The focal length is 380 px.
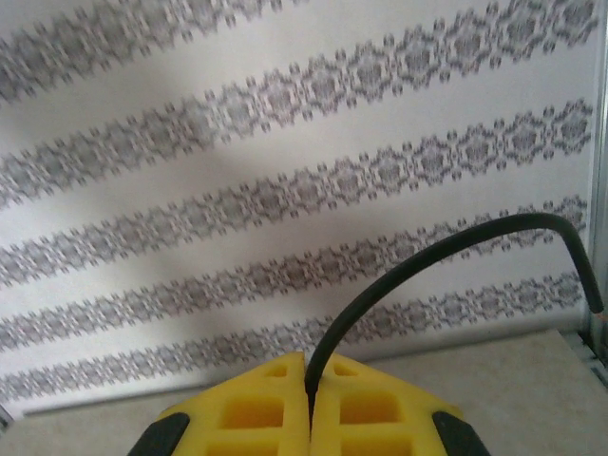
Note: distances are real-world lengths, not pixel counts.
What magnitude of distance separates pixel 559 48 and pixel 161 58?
1.614 ft

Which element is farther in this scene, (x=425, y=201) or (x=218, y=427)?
(x=425, y=201)

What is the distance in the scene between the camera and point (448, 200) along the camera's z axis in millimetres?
541

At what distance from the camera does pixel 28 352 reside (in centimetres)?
74.1

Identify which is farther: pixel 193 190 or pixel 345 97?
pixel 193 190

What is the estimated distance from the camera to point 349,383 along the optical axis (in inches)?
2.92

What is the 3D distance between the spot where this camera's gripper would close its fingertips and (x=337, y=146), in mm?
454

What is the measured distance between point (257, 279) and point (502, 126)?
42.6 cm

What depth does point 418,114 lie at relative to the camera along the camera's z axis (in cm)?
49.0

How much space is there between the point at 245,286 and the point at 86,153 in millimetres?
316

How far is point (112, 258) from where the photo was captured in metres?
0.63

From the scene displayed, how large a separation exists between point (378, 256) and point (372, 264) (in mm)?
16

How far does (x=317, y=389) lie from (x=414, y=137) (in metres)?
0.48

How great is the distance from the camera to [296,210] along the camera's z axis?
1.855 ft

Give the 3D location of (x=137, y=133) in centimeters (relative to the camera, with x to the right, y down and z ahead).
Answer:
(-23.7, -14.0, 52.7)

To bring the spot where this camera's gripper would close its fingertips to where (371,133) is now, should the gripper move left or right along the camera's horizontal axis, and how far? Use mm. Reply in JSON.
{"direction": "right", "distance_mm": 91}

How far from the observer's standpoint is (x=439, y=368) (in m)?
0.62

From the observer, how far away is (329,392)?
71 mm

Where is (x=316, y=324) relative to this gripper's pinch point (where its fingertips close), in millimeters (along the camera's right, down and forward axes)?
(22, 128, 568)

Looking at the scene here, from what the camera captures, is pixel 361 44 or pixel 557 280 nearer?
pixel 361 44

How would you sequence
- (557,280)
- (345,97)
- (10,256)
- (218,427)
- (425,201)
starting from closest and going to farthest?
(218,427), (345,97), (425,201), (557,280), (10,256)

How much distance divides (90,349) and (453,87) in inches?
30.65

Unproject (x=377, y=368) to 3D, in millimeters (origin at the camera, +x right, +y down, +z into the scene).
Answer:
(129, 240, 657)

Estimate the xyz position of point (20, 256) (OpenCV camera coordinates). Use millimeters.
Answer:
(-488, 41, 635)

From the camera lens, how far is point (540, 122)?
48.2cm

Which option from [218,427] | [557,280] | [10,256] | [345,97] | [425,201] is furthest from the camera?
[10,256]

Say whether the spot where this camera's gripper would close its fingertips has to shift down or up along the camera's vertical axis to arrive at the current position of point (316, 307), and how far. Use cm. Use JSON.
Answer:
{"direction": "down", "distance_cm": 9.4}
